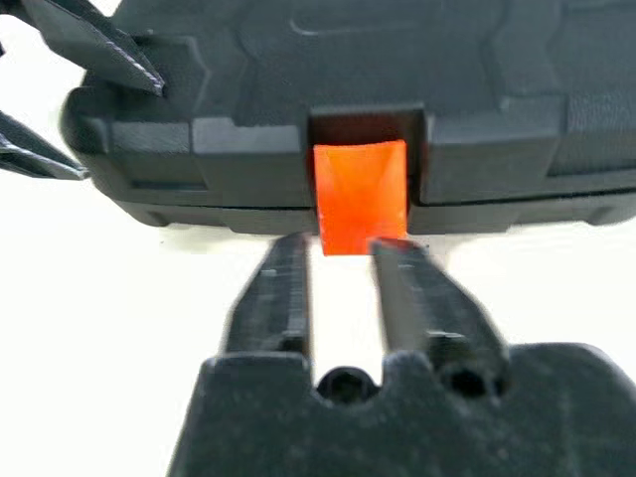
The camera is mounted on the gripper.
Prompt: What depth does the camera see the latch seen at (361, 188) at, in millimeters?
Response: 128 mm

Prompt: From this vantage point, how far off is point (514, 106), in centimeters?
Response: 11.7 cm

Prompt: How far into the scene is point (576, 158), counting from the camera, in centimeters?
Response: 12.3 cm

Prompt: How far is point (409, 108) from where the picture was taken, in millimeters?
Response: 121 mm

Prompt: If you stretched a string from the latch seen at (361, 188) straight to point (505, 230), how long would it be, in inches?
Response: 2.7 in

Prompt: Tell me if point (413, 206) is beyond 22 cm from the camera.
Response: No

